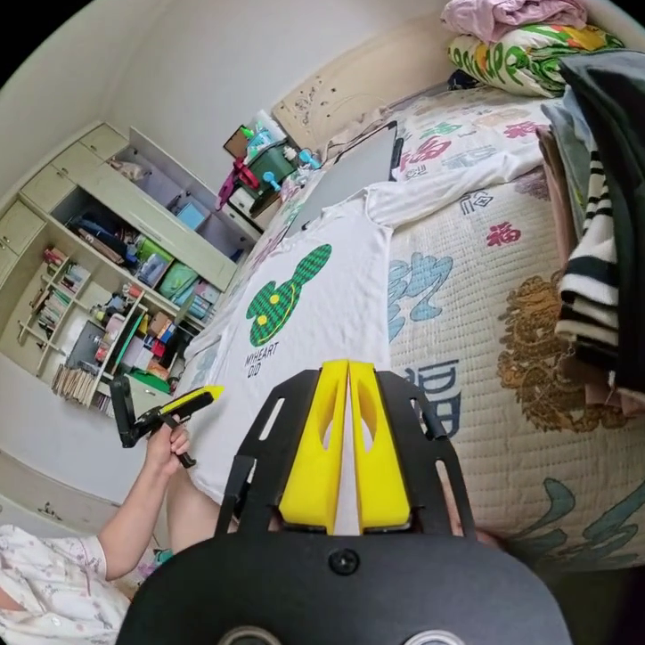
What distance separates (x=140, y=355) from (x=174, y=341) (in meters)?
0.464

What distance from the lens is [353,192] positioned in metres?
0.827

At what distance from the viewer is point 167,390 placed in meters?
2.677

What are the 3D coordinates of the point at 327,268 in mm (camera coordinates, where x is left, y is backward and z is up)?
(-10, -584, 125)

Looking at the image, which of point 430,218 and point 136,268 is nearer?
point 430,218

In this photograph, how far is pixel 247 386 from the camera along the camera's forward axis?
1.769ft

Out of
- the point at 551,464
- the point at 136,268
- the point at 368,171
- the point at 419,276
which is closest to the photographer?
the point at 551,464

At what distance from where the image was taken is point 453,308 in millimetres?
320

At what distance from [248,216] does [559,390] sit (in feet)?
9.908

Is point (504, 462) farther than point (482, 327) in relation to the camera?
No

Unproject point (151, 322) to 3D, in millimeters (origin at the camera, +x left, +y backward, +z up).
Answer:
(2115, -2749, 75)

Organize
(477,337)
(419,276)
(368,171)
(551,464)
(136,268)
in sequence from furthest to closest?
(136,268) → (368,171) → (419,276) → (477,337) → (551,464)

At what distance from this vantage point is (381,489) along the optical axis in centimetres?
5.7

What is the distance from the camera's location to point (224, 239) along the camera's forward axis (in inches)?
144.56

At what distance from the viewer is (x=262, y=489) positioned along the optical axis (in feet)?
0.194

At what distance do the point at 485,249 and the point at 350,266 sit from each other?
260 millimetres

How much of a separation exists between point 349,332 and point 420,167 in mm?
598

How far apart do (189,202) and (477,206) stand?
3916 millimetres

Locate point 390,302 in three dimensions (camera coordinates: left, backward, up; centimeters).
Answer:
(-11.1, -40.6, 3.5)

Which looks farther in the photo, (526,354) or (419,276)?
(419,276)

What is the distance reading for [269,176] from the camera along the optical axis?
2.369 metres

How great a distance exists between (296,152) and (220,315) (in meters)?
2.092

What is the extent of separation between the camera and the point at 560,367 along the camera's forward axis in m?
0.179
